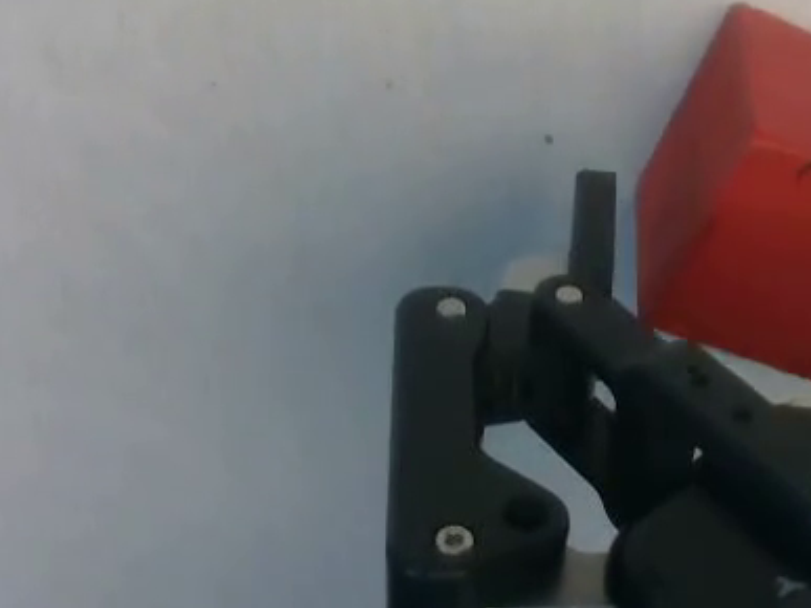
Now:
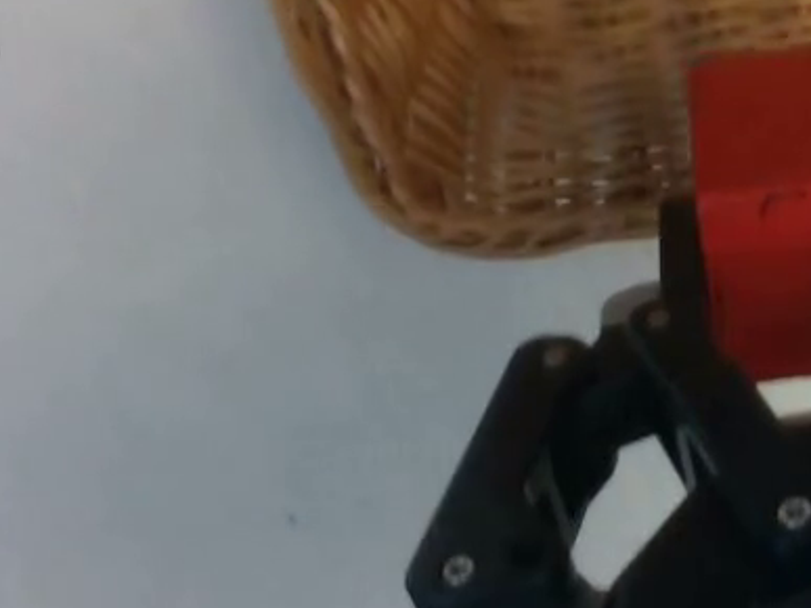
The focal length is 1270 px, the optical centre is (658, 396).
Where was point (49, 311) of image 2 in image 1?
out of view
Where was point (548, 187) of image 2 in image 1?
out of view
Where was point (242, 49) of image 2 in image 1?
out of view
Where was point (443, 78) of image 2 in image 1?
out of view
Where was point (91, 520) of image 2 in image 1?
out of view
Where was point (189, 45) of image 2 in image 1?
out of view
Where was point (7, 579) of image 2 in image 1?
out of view
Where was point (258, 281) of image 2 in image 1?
out of view
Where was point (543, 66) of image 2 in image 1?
out of view
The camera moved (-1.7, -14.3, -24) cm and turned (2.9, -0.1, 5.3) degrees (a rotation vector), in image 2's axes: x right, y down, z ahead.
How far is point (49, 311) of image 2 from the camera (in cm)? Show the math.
Same point in image 1: out of view, so can't triangulate
Estimated depth ~ 39.3 cm
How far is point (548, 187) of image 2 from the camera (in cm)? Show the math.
Same point in image 1: out of view, so can't triangulate
Estimated depth ~ 32.4 cm
